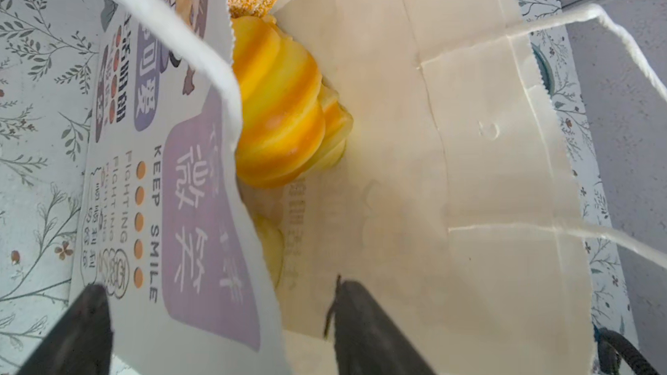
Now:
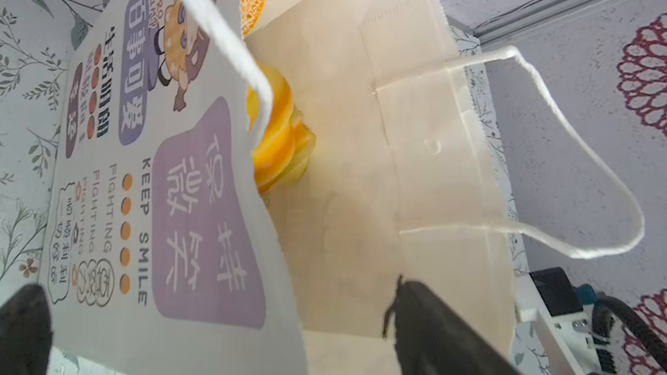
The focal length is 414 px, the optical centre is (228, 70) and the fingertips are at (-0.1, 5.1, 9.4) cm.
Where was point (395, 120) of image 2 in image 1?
[444, 99]
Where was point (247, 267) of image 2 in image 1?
[241, 277]
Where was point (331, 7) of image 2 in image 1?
out of view
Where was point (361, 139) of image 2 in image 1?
[404, 121]
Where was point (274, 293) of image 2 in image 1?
[263, 309]
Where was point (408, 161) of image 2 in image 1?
[460, 146]
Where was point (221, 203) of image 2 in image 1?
[219, 200]
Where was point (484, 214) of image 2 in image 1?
[554, 212]
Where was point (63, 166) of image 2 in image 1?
[93, 150]
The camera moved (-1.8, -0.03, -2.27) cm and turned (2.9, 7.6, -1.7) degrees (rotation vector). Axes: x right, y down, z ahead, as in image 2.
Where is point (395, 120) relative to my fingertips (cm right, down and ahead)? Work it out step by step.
In image 1: (444, 99)
Lens distortion: small
Without the rotation = (444, 99) rotated by (-2.9, -7.6, 1.7) degrees = (378, 123)
Disparity in x = 378 - 395 = -17 px
Pixels from centre = 378 - 228 = 150 px
Depth = (focal length * move right - pixels from centre * move ahead) / disparity = (414 * (-1.8) - 150 * (-2.27)) / (-17) = (-745.2 - (-340.5)) / (-17) = -404.7 / (-17) = 23.8 cm
Right of the camera ~ 9.7 cm
Down from the camera ~ 2.7 cm
From the fingertips = (right, down, depth) - fingertips = (9.7, 2.7, 23.8) - (-0.1, 5.1, 9.4) = (9.8, -2.4, 14.4) cm
Between the fingers? no
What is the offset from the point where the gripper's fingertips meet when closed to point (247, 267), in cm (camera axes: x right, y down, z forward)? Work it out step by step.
In image 1: (241, 277)
Lens distortion: small
Without the rotation = (241, 277) rotated by (-2.9, -7.6, 1.7) degrees = (179, 305)
Disparity in x = 179 - 247 = -68 px
Pixels from centre = 179 - 228 = -49 px
Depth = (focal length * move right - pixels from centre * move ahead) / disparity = (414 * (-1.8) - (-49) * (-2.27)) / (-68) = (-745.2 - 111.23) / (-68) = -856.43 / (-68) = 12.6 cm
Right of the camera ~ 0.6 cm
Down from the camera ~ 5.6 cm
From the fingertips = (right, down, depth) - fingertips = (0.6, 5.6, 12.6) - (-0.1, 5.1, 9.4) = (0.7, 0.5, 3.2) cm
Between the fingers? no
